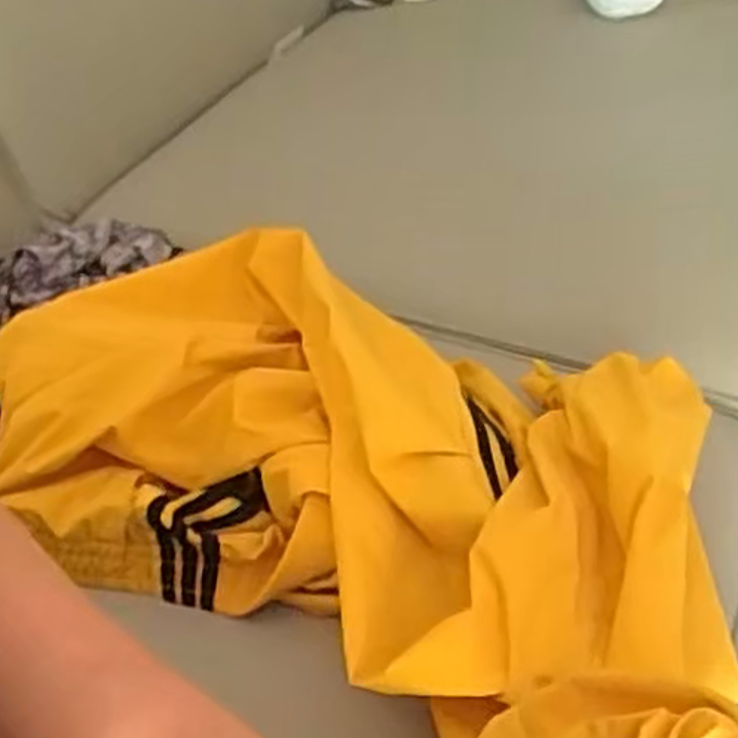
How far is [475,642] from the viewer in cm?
46.9

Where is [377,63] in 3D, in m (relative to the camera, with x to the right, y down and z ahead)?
(0.013, -0.412, 1.311)

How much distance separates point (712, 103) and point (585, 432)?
829mm

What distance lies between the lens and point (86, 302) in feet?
2.200

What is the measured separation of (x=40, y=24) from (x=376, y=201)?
522 millimetres

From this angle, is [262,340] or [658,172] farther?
[658,172]

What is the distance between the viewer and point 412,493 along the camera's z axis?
54.8 centimetres

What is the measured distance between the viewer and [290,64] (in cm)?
125.7

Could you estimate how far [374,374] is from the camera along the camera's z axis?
22.99 inches

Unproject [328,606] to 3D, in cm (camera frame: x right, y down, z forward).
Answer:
(-2.4, 14.4, 59.2)

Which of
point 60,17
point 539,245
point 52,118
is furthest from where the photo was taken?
point 539,245

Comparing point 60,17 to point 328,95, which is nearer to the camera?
point 60,17

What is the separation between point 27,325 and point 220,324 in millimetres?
129

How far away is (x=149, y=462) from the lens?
24.09 inches

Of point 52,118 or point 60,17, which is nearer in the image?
point 60,17

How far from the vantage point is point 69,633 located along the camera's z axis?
0.280 meters

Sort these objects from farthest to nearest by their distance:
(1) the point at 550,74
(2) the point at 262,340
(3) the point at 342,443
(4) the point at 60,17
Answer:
(1) the point at 550,74
(4) the point at 60,17
(2) the point at 262,340
(3) the point at 342,443

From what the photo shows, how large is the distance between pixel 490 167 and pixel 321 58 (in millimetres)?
274

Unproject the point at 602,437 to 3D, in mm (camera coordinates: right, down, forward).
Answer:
(131, 38, 543)

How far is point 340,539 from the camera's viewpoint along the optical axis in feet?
1.852

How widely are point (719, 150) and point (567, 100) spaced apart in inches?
8.36

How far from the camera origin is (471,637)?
1.542 ft

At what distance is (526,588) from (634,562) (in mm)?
57
